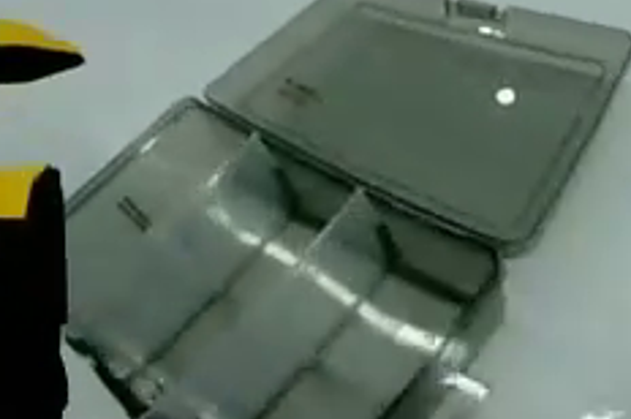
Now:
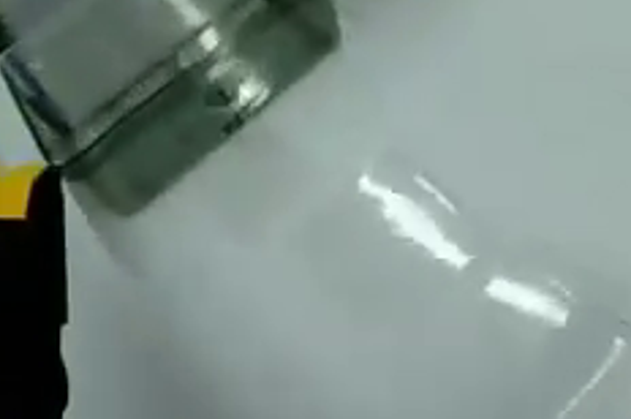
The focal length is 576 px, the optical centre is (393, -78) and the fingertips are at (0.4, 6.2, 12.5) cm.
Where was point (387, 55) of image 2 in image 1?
[561, 314]
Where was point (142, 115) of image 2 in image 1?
out of view
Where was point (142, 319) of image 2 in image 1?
out of view
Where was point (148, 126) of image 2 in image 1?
out of view
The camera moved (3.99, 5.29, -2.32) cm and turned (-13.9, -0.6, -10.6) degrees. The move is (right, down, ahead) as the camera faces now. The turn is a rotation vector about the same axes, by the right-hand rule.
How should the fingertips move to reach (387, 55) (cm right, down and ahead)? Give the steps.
In image 1: (561, 314)
Lens distortion: too large to triangulate
Depth by eye ≈ 21.7 cm
Right of the camera = (x − centre x) × depth ÷ focal length = (387 − 393) × 21.7 ÷ 576 = -0.2 cm
Down from the camera = (y − centre y) × depth ÷ focal length = (55 − (-78)) × 21.7 ÷ 576 = 5.0 cm
From the fingertips = (right, down, depth) − fingertips = (-0.2, 5.0, 21.7) − (0.4, 6.2, 12.5) = (-0.6, -1.2, 9.2) cm
Would closing now pinch that exact spot? no
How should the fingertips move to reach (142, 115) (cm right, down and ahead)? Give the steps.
In image 1: out of view, so can't triangulate
Depth by eye ≈ 15.2 cm
Right of the camera ≈ -7.4 cm
Down from the camera ≈ 5.7 cm
From the fingertips = (right, down, depth) − fingertips = (-7.4, 5.7, 15.2) − (0.4, 6.2, 12.5) = (-7.8, -0.5, 2.7) cm
Would closing now pinch that exact spot? no
